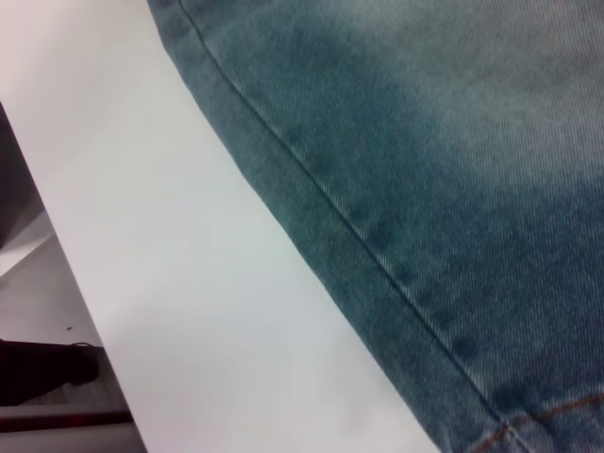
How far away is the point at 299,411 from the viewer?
0.233 meters

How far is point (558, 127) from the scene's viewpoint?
207 mm

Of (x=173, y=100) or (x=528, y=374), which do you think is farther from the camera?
(x=173, y=100)

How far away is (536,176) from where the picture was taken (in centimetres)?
20.5

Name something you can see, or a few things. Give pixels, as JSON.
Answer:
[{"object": "floor", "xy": [30, 300]}]

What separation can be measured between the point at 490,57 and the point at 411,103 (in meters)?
0.034

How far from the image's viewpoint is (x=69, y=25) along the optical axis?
1.238 ft

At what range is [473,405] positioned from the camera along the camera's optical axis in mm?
195

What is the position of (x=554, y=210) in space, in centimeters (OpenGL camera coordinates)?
(8.5, 0.6, -20.0)

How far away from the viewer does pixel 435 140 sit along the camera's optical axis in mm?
226

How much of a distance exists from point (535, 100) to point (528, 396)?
10.6 centimetres

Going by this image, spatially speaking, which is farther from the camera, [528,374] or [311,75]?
[311,75]

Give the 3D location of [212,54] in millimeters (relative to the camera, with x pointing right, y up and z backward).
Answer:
(-49, 89, -293)

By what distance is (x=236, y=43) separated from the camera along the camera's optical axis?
286 mm

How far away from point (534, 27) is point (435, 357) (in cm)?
13.0

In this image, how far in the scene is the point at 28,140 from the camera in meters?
0.368

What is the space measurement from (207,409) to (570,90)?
19.7 cm
